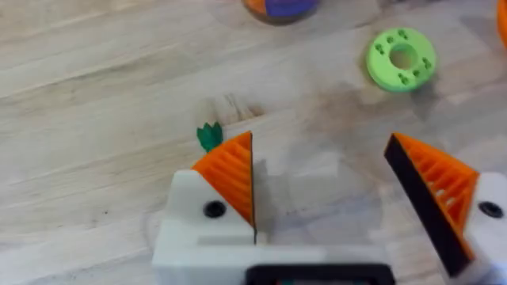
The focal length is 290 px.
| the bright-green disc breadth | 95 millimetres |
